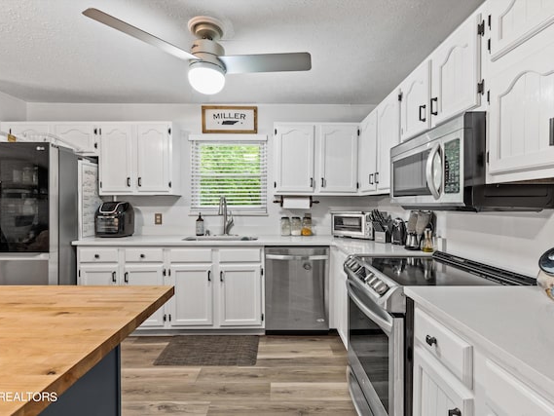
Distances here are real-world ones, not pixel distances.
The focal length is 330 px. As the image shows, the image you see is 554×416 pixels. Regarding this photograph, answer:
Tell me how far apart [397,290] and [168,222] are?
2.97 metres

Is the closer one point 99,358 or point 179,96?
point 99,358

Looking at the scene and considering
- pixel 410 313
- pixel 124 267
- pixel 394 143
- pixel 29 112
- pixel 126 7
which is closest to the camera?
pixel 410 313

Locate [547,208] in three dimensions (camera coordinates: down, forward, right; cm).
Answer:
(0, 140, 117)

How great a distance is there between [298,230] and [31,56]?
2.82 m

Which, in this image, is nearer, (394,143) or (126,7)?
(126,7)

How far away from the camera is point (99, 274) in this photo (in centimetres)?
311

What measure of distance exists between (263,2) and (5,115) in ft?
10.5

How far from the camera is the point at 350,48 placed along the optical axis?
2421mm

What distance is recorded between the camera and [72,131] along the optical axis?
3434 mm

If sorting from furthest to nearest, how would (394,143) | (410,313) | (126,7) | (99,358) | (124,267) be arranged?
(124,267) > (394,143) > (126,7) > (410,313) > (99,358)

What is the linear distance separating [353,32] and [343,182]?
1.55m

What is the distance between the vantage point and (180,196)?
3.79 meters

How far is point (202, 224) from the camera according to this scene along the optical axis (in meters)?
3.63

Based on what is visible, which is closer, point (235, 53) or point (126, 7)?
point (126, 7)

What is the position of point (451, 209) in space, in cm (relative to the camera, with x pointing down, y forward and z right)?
(1, 166, 89)

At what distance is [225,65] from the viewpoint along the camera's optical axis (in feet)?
6.74

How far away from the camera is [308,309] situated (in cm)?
312

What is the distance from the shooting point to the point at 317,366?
2.54 meters

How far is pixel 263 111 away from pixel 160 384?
283 cm

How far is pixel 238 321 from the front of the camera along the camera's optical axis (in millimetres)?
3136

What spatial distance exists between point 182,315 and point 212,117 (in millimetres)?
2152

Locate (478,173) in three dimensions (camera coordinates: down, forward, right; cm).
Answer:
(-15, 140, 87)
